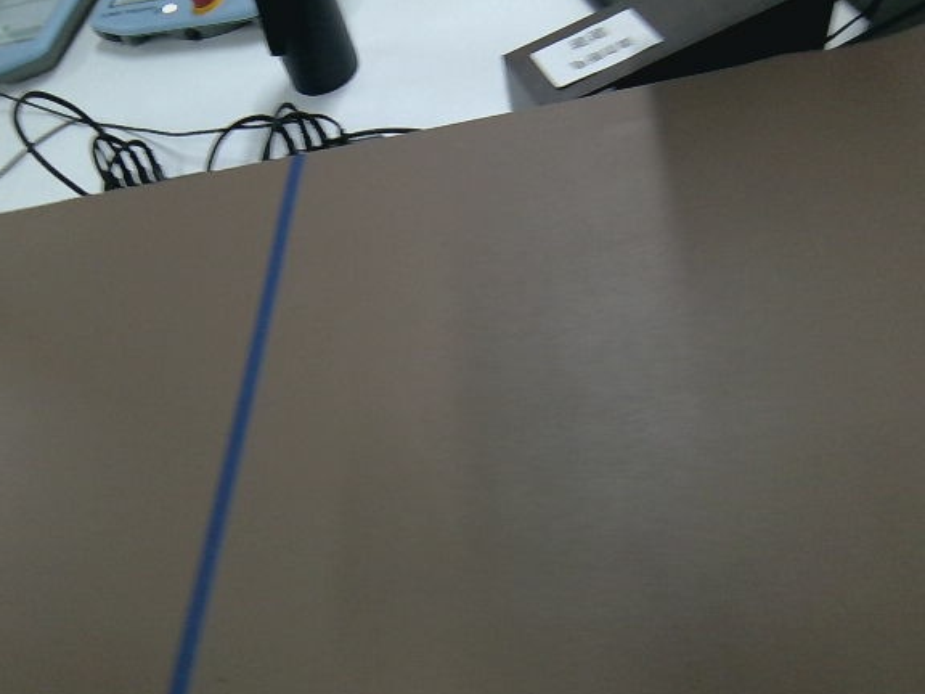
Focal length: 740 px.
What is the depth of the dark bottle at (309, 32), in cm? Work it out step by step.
Physical size ≈ 7.4 cm
Opposite edges: (269, 46), (344, 21)
Size in the image = sqrt((344 - 269)^2 + (46 - 21)^2) = 79 px
Depth = focal length * physical size / size in the image = 740 * 7.4 / 79 = 69.3 cm
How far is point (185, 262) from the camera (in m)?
0.491
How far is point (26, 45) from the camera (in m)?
0.886
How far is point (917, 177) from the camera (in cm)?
37.7
